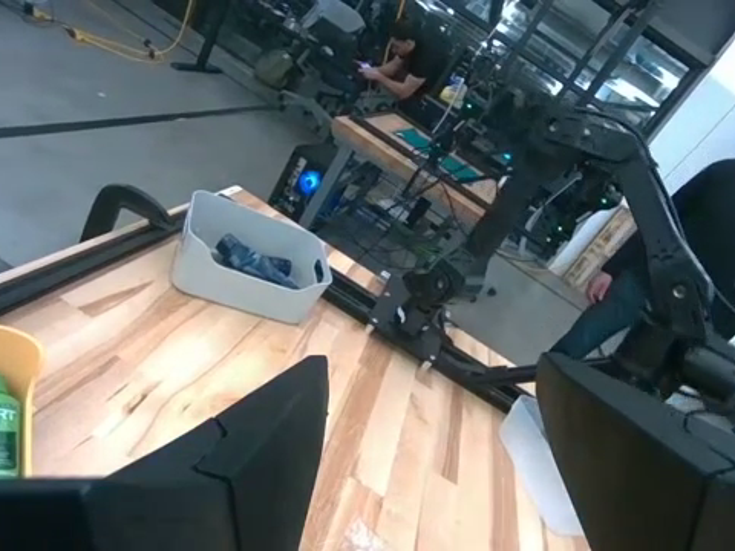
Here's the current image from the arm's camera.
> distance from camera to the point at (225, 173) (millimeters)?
3245mm.
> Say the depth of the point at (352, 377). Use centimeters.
67.1cm.
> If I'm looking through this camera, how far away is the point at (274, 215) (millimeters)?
957mm.
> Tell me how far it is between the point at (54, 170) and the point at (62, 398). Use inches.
89.3in.
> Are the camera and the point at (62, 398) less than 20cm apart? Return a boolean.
False
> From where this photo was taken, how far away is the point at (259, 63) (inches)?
194.7in.
